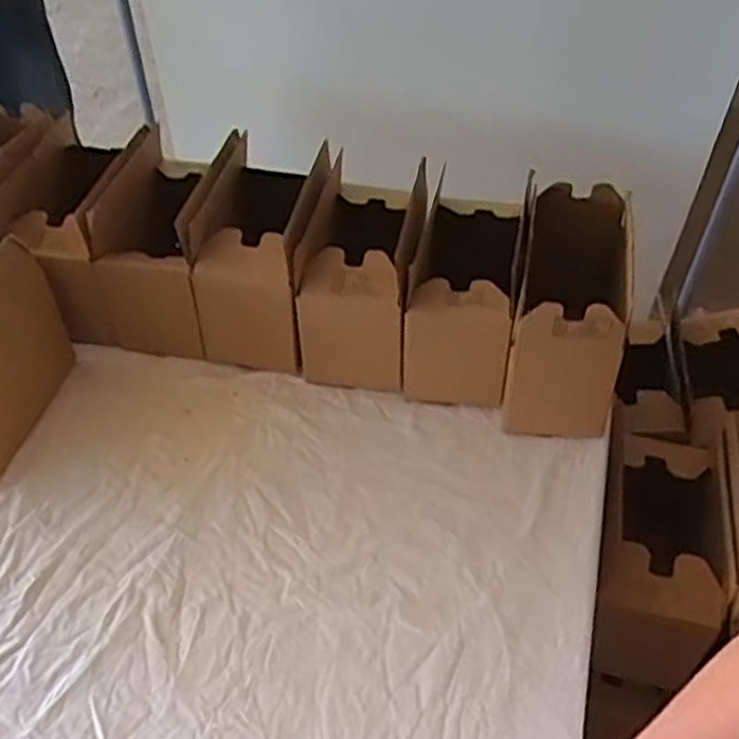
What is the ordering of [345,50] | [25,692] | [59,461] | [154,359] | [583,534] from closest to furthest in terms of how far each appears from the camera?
[25,692] → [583,534] → [59,461] → [154,359] → [345,50]

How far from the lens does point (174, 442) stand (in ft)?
2.736

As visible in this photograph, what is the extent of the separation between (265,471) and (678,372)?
553 millimetres

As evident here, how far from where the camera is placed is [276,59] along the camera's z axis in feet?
3.668

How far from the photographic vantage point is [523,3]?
2.423 ft

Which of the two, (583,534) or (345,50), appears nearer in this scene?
(583,534)

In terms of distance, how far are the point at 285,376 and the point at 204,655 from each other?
329 millimetres

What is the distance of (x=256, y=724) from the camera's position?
62.8 centimetres

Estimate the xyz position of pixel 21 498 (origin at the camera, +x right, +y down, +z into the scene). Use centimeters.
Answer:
(-34.5, 12.8, 78.5)

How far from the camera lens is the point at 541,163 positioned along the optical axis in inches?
41.37

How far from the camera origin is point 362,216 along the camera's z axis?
0.901 metres

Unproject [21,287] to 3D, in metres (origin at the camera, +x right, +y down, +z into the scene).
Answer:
(-0.351, -0.083, 0.799)

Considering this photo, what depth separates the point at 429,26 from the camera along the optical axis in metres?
0.864

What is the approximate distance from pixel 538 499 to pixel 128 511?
0.401 metres

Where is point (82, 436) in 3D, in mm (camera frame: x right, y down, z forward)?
(-308, 72, 847)

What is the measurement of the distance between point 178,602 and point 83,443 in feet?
0.755

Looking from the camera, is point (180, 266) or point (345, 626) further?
point (180, 266)

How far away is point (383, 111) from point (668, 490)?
2.062 feet

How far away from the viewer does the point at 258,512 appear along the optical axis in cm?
77.3

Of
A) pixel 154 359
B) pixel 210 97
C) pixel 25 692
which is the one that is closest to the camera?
pixel 25 692

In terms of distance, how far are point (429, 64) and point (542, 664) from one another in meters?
0.668

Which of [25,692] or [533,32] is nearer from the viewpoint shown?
[25,692]

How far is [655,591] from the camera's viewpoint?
0.797m
